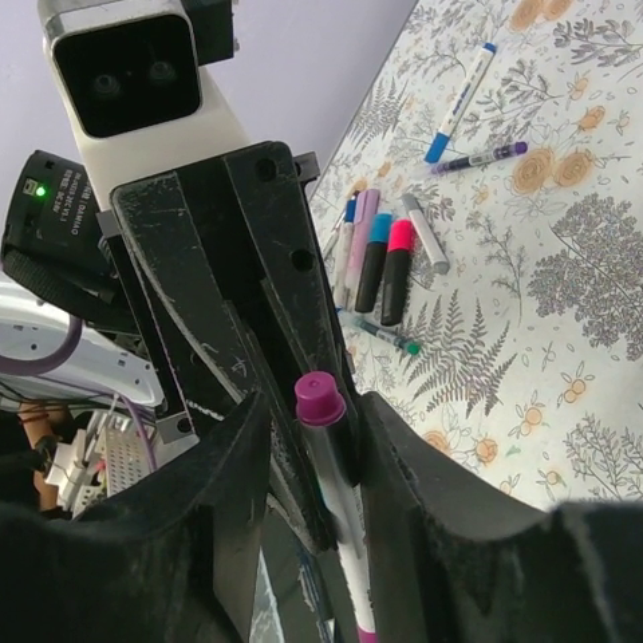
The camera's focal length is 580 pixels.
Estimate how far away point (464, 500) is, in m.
0.076
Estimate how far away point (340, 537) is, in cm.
14.9
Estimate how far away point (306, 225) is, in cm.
18.8
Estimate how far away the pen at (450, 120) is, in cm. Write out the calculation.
Actual span ≈ 12.4 cm
Endpoints: (428, 163), (491, 44)
Span in the image = √((491 - 428)² + (163 - 44)²) = 135 px
Distance from the camera = focal length × actual span / span in the image = 580 × 12.4 / 135 = 53.3 cm
